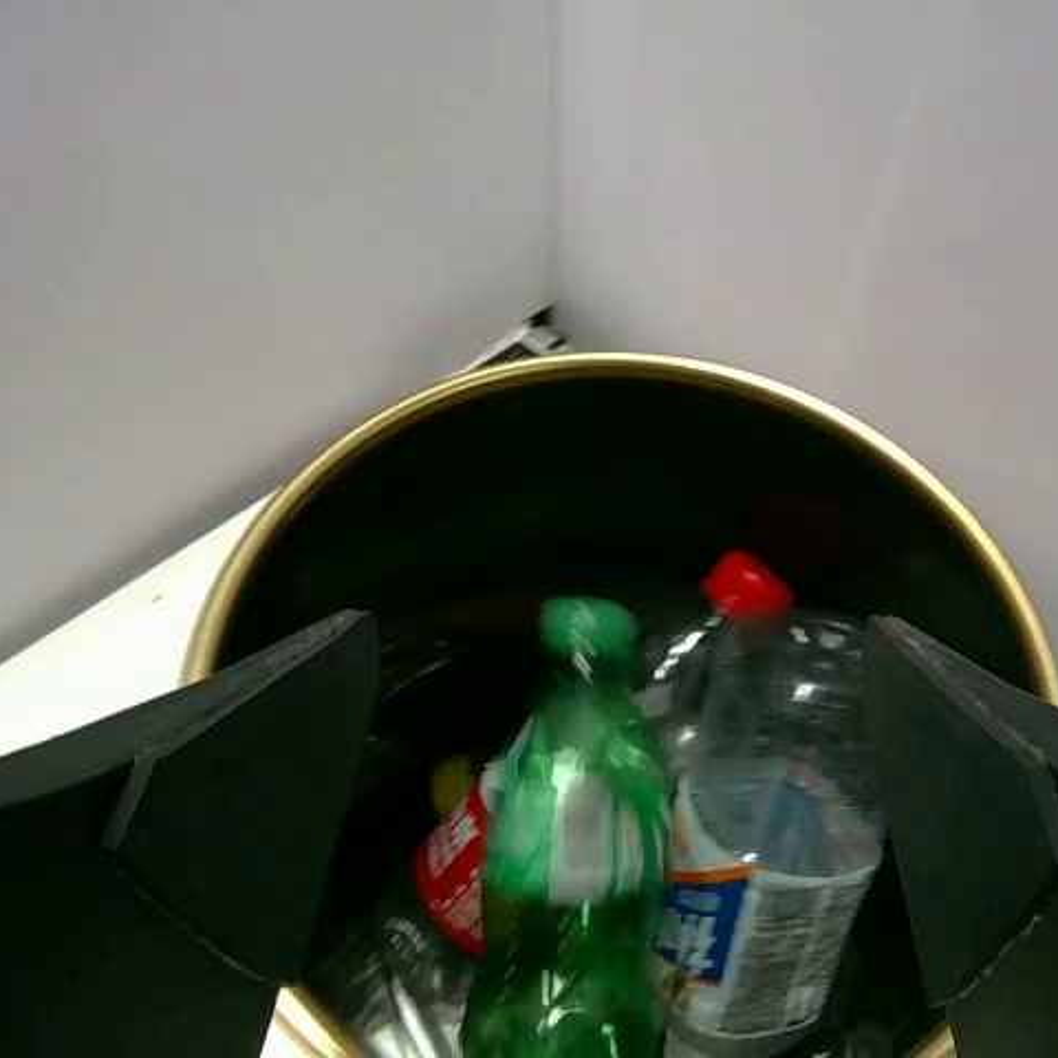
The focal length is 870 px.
camera-nearest of the red cap seen at (739, 585) and the green bottle seen at (578, 843): green bottle
the red cap seen at (739, 585) width across (cm): 2.6
